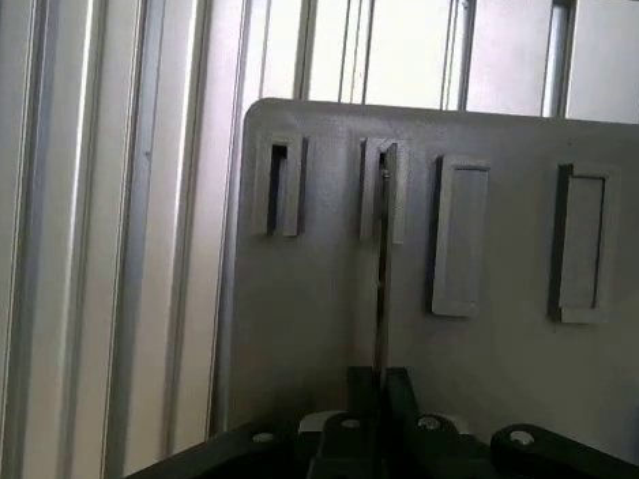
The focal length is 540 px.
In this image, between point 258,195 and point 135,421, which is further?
point 135,421

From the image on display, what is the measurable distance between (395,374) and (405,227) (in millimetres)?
67

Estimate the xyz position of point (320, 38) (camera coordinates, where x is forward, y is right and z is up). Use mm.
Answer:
(205, 1, 78)

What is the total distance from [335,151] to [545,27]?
0.10 metres

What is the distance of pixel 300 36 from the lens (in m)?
0.20

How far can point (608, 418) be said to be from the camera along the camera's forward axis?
0.671 ft

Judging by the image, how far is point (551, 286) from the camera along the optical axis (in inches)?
7.90

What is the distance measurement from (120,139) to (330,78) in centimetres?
8.5

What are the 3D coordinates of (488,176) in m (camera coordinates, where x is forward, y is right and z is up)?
(0.194, 0.062, 0.023)

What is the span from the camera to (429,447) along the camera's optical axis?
0.10 meters

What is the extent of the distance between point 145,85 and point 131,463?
14.9 centimetres

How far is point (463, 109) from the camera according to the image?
8.10 inches

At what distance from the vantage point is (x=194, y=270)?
211mm

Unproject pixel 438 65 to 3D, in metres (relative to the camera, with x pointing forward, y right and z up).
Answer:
(0.204, 0.046, 0.068)

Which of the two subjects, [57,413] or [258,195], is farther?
[57,413]

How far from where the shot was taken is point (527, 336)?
20.3 cm

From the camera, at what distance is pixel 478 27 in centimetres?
20.3

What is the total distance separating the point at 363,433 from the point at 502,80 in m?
0.15

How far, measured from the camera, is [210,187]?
0.21m

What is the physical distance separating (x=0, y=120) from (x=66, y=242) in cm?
5.4
